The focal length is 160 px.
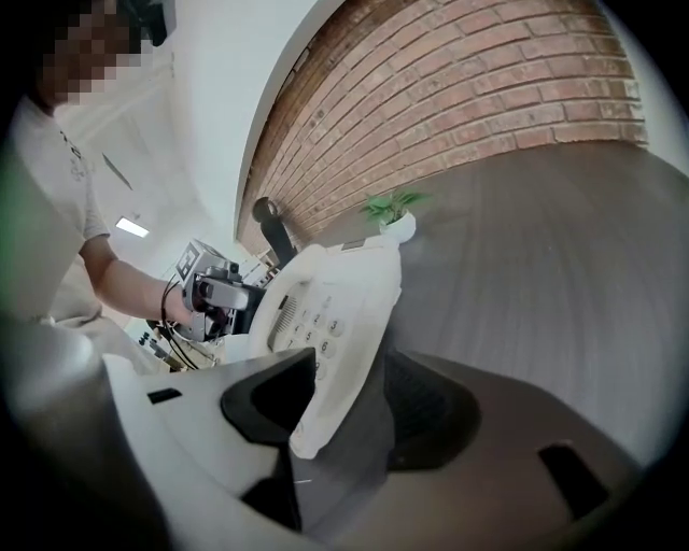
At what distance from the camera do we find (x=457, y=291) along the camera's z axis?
150mm

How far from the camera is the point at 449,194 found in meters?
0.313

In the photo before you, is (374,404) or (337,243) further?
(337,243)

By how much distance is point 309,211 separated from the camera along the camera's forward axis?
1.093 meters

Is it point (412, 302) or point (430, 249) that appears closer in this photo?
point (412, 302)

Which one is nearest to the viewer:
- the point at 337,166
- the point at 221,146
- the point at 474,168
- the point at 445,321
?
the point at 445,321

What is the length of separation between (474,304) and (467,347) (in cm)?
4.3

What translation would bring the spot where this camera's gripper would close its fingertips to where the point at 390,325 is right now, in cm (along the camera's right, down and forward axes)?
(5.2, 0.9, 6.6)

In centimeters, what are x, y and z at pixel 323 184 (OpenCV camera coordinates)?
(-14.6, -46.8, 83.3)

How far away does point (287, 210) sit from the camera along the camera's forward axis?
4.084ft

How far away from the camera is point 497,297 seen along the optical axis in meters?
0.117

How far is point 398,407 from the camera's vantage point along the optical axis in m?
0.072

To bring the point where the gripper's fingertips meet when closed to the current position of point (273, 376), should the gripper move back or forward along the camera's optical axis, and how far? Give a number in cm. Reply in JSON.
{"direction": "back", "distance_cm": 5.0}

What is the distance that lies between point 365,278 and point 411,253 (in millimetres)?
126

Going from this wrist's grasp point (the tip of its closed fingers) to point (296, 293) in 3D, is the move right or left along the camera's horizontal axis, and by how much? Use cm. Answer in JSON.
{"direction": "left", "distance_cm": 5.9}

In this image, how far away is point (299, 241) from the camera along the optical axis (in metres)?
1.550

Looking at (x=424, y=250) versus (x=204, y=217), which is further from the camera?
(x=204, y=217)

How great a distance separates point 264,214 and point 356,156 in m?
0.798

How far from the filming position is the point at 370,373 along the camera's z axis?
14.1 cm

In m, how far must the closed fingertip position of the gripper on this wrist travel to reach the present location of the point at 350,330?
0.022

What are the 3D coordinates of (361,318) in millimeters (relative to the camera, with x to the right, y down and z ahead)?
(9, 40, 129)

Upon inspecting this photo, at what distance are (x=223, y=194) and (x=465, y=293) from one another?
2286 mm

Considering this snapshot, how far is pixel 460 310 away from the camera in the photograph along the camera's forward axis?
13.4 centimetres

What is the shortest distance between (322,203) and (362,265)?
0.908m

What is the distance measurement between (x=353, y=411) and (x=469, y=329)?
12.5 cm

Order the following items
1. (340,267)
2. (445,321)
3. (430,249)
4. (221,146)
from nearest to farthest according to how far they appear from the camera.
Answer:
(445,321)
(340,267)
(430,249)
(221,146)

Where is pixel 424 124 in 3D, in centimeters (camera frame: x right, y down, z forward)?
(23.3, -45.5, 38.2)
